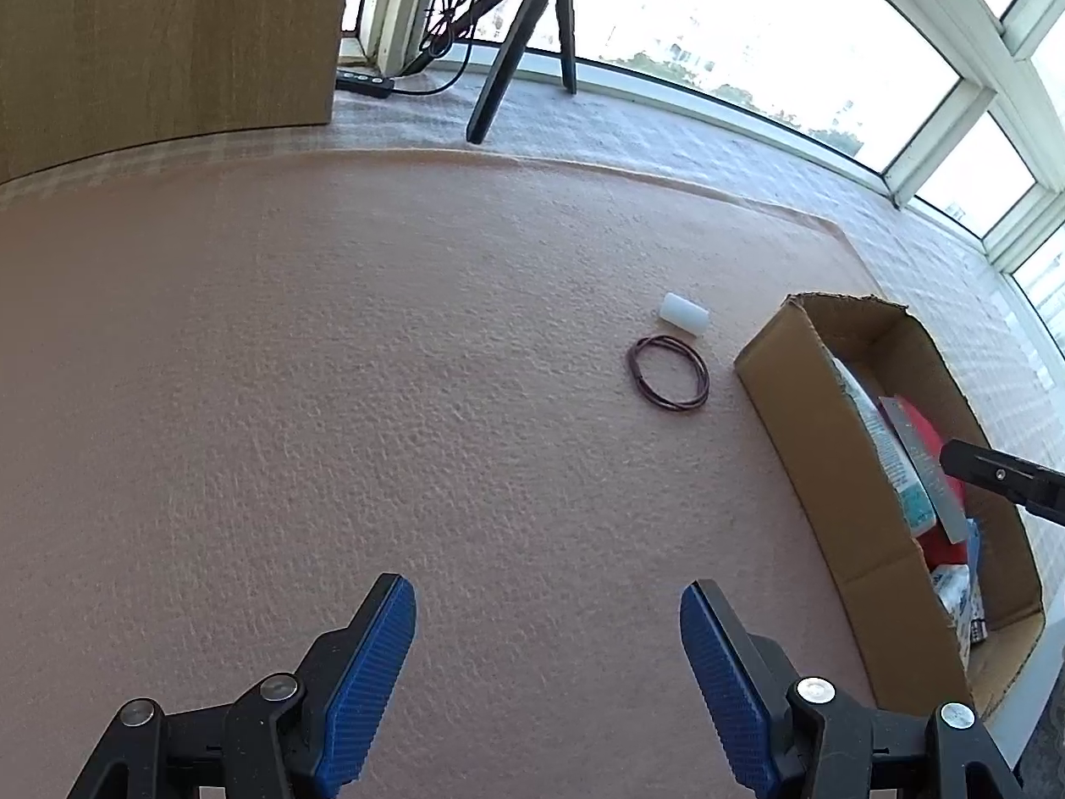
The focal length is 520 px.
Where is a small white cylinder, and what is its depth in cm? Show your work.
Position in the image: (674, 309)
Edges: (661, 302), (707, 326)
Size in pixels = √((707 − 661)² + (326 − 302)²) = 52 px
Real size ≈ 3.1 cm
Depth = focal length × real size / size in pixels = 520 × 3.1 / 52 = 31.0 cm
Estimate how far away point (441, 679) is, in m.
0.171
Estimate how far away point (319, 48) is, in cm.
25.9
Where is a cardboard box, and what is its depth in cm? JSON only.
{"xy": [905, 635], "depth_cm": 20.4}
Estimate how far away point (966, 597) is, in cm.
20.9
